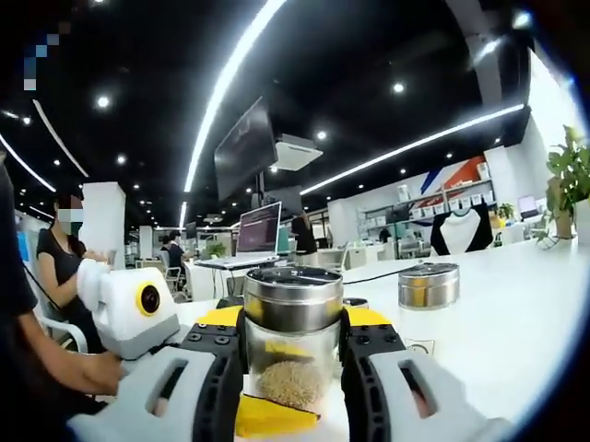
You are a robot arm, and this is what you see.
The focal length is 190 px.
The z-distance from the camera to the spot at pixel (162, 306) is 0.12 m.
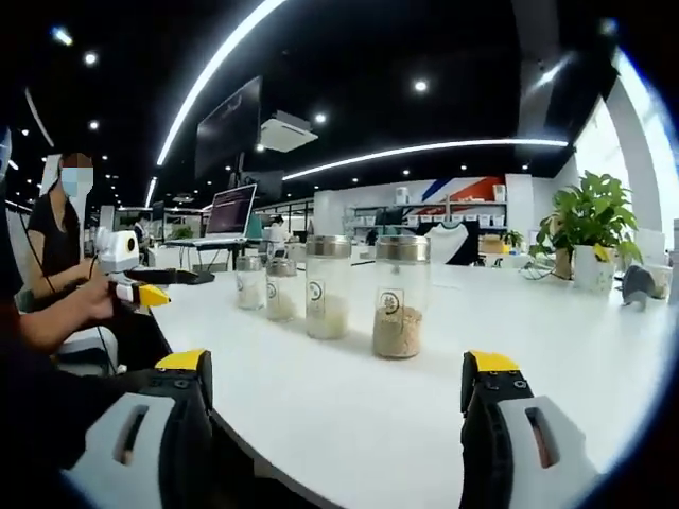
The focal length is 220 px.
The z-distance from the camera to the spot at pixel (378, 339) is 0.21 m.
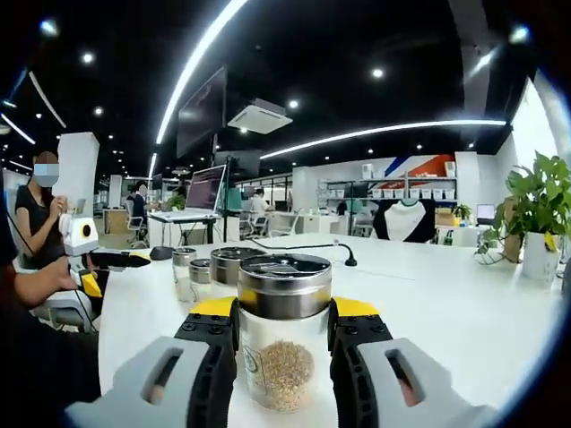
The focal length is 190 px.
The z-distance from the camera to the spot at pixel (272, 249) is 0.73 m.
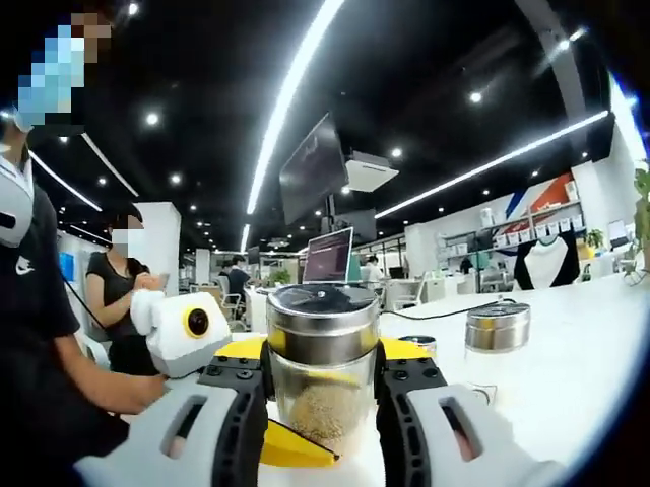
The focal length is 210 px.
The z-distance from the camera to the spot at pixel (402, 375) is 0.07 m.
